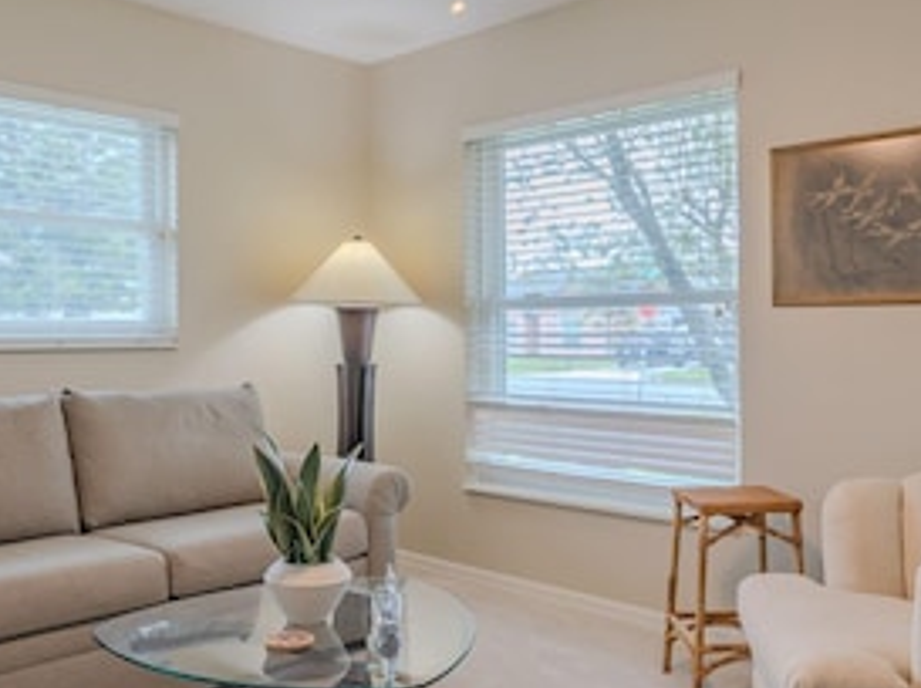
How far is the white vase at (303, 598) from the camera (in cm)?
230.1
